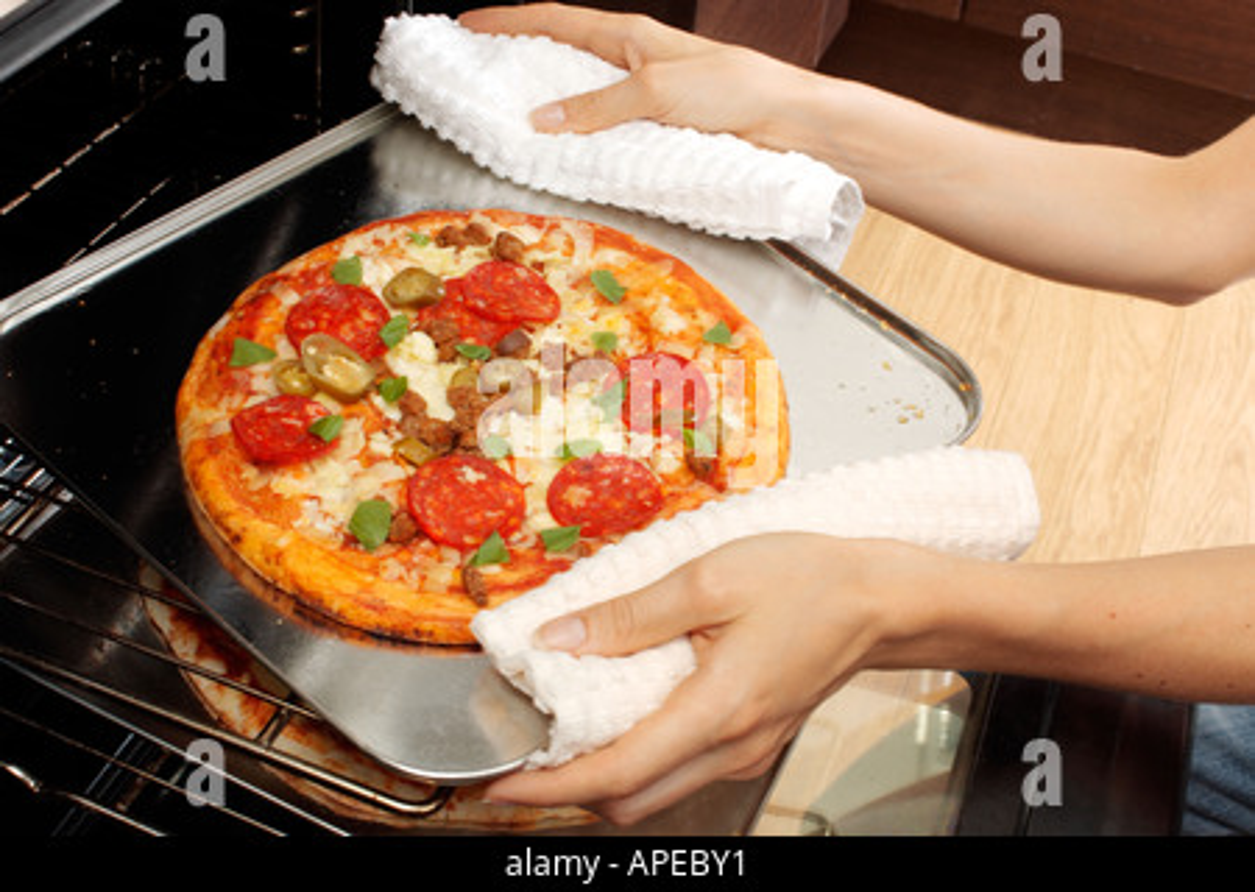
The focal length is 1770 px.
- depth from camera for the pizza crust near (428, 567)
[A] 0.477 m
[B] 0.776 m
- B
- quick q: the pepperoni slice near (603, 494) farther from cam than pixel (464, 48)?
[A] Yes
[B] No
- B
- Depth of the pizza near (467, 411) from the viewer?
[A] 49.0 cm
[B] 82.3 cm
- B
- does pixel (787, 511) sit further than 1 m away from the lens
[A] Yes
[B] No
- B
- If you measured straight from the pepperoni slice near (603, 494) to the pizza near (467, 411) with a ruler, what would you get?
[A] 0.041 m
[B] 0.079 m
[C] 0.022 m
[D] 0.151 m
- B
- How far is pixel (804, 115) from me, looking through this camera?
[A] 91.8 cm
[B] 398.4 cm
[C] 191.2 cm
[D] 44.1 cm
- A
